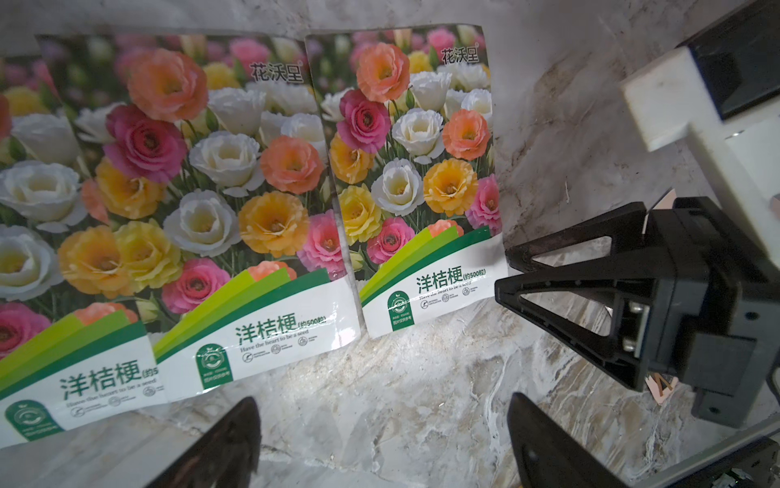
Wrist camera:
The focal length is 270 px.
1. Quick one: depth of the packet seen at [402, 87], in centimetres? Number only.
17
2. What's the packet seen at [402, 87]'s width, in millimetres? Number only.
111
